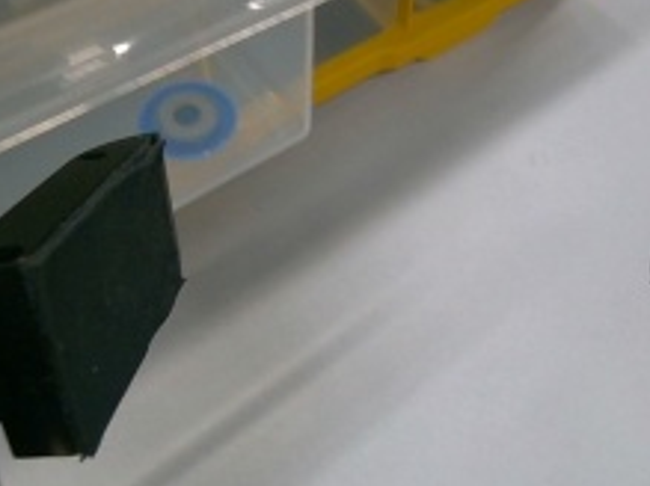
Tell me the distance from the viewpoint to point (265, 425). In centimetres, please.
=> 27.2
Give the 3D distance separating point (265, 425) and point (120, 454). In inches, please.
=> 2.3
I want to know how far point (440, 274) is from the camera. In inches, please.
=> 12.0
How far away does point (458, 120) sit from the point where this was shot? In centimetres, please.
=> 35.3
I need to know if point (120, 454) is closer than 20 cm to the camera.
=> No
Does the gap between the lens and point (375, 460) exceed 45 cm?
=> No
